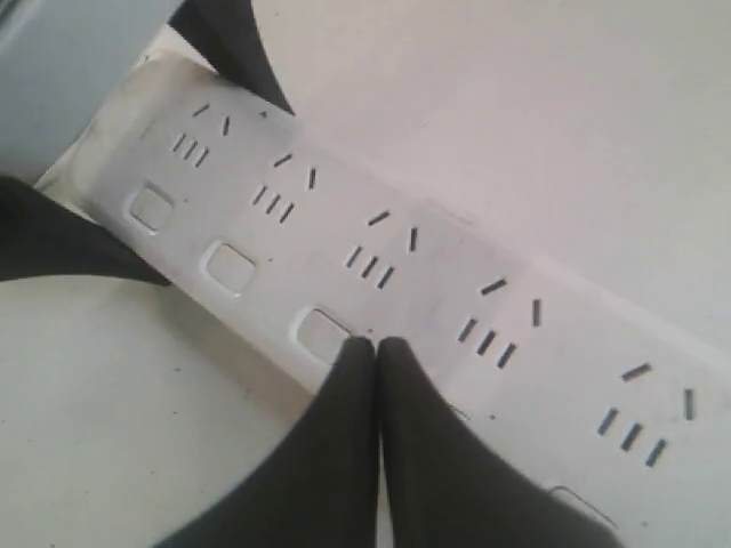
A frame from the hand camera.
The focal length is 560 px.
The spot at pixel x=339, y=56 is at a depth of 24.9 centimeters.
In the comparison between the spot at pixel x=538, y=27 and the spot at pixel x=202, y=40, the closer to the camera is the spot at pixel x=202, y=40.
Looking through the camera, the spot at pixel x=407, y=215 is about 16.4 centimeters away.
Comparing the spot at pixel x=83, y=448 and the spot at pixel x=310, y=381, the more distant object is the spot at pixel x=83, y=448.
The distance from the spot at pixel x=538, y=27 to the spot at pixel x=613, y=98 is 4.6 centimeters.
